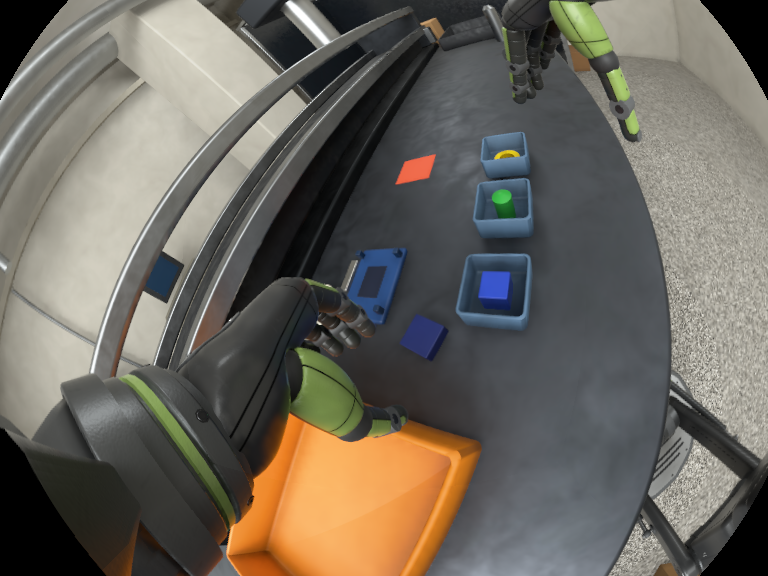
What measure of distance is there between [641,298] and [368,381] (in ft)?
1.212

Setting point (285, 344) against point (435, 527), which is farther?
point (435, 527)

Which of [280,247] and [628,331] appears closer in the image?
[628,331]

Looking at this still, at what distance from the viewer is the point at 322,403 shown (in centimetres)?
9.2

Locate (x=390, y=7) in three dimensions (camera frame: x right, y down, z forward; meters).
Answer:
(0.082, -3.539, 1.849)

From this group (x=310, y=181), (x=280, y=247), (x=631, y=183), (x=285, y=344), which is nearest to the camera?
(x=285, y=344)

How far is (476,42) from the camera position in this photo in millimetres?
843

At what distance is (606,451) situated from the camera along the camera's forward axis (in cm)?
14.8

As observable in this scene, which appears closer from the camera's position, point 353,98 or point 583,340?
point 583,340

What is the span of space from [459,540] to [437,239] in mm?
414

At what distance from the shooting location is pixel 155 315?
2.268m

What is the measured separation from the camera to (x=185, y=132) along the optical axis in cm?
227.7

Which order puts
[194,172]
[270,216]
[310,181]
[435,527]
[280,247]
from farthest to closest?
[310,181] > [280,247] > [270,216] > [194,172] > [435,527]

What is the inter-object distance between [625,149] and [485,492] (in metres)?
2.119

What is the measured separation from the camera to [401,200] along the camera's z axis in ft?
1.601

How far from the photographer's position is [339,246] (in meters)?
0.528

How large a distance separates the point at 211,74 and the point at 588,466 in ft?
8.929

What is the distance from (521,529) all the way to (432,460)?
0.442 ft

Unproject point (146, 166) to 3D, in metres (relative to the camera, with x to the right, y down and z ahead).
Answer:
(-2.941, -1.504, 1.957)

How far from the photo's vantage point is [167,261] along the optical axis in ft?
6.598

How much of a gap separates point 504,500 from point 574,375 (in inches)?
5.92

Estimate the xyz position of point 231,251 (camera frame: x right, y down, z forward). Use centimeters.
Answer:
(-27.0, -6.5, 39.8)

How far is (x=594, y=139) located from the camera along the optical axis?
0.296 meters
